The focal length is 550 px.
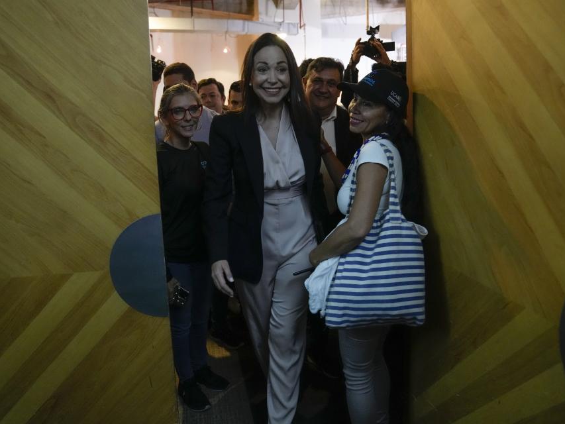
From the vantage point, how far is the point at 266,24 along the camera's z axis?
7.67 metres

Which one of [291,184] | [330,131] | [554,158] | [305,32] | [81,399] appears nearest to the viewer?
[554,158]

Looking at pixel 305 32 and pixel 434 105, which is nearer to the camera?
pixel 434 105

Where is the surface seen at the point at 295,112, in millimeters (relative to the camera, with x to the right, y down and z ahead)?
(49, -390, 2157)

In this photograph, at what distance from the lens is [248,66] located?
2106 mm

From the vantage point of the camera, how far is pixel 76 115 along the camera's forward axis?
1.66 meters

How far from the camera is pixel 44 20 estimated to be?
1.59 m

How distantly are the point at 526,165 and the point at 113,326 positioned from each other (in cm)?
137

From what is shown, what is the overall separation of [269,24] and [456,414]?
264 inches

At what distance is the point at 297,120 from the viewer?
2163mm

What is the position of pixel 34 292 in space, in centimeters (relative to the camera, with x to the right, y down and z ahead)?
(-79, 26, 173)

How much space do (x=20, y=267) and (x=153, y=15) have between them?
20.4 ft

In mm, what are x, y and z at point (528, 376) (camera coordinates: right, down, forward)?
(698, 466, 1560)

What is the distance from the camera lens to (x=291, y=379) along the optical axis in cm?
224

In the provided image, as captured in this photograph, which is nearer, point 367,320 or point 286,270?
point 367,320

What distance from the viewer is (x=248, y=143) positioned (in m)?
2.09

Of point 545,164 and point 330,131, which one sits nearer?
point 545,164

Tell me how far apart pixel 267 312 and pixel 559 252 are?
1.20 metres

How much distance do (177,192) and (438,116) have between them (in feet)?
3.73

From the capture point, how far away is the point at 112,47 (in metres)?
1.65

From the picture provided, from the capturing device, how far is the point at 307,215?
7.25 feet

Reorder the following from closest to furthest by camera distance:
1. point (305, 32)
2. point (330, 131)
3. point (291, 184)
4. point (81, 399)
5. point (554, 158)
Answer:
point (554, 158) → point (81, 399) → point (291, 184) → point (330, 131) → point (305, 32)

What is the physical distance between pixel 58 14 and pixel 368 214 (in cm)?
112
